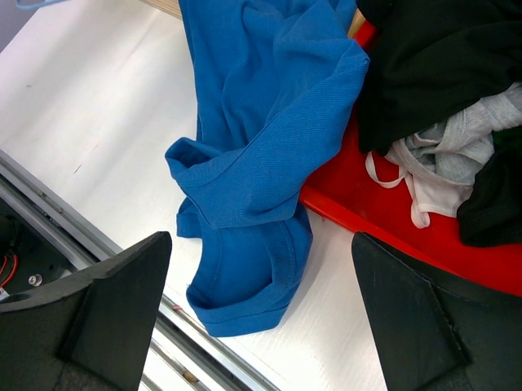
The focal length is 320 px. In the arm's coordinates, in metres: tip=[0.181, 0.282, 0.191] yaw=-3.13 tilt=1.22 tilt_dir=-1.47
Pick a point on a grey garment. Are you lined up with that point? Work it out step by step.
Grey garment: at (453, 148)
Spot straight below the gripper: (302, 273)
Gap right in the picture ≈ 0.129 m
Gap up in the picture ≈ 0.088 m
Picture right, in the arm's axes = (cos(yaw), sin(yaw)) = (cos(-3.13), sin(-3.13)) = (-1.000, -0.012)
Picture up, in the arm's axes = (-sin(yaw), cos(yaw)) = (0.012, -1.000)
Move = gap right × picture right + gap up × picture up = 0.129 × (-1.000, -0.012) + 0.088 × (0.012, -1.000) = (-0.128, -0.090) m
Target = tip + move = (0.181, 0.282) + (-0.128, -0.090) = (0.053, 0.192) m
Distance to move = √((-0.128)² + (-0.090)²) = 0.156 m
Lined up (within 0.02 m)? 0.156 ≥ 0.02, so no
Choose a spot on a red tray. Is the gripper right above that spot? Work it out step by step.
Red tray: at (339, 191)
Spot straight below the gripper: (302, 273)
Gap right in the picture ≈ 0.039 m
Gap up in the picture ≈ 0.082 m
Picture right, in the arm's axes = (cos(yaw), sin(yaw)) = (cos(-3.13), sin(-3.13)) = (-1.000, -0.012)
Picture up, in the arm's axes = (-sin(yaw), cos(yaw)) = (0.012, -1.000)
Move = gap right × picture right + gap up × picture up = 0.039 × (-1.000, -0.012) + 0.082 × (0.012, -1.000) = (-0.038, -0.082) m
Target = tip + move = (0.181, 0.282) + (-0.038, -0.082) = (0.143, 0.200) m
Distance to move = √((-0.038)² + (-0.082)²) = 0.090 m
Lined up (within 0.02 m)? 0.090 ≥ 0.02, so no
